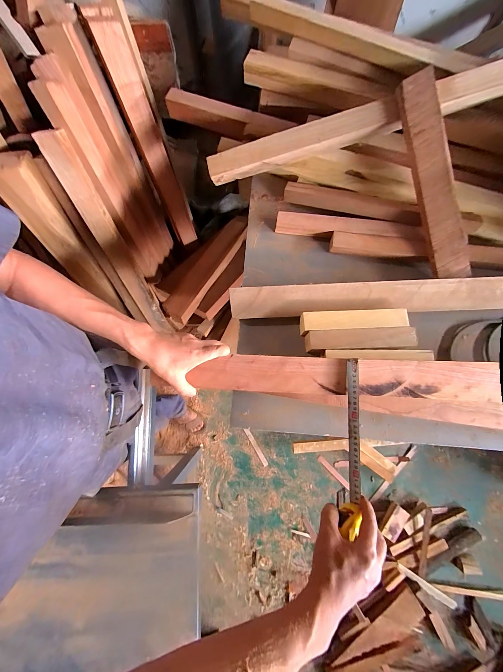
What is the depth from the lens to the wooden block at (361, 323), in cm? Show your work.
Edge pixels: (299, 324), (407, 315)
Physical span across the view ≈ 23.5 cm
Apparent span = √((407 - 299)² + (324 - 315)²) = 108 px
Focal length ≈ 240 px
Distance = focal length · physical span / apparent span = 240 · 23.5 / 108 = 52.2 cm
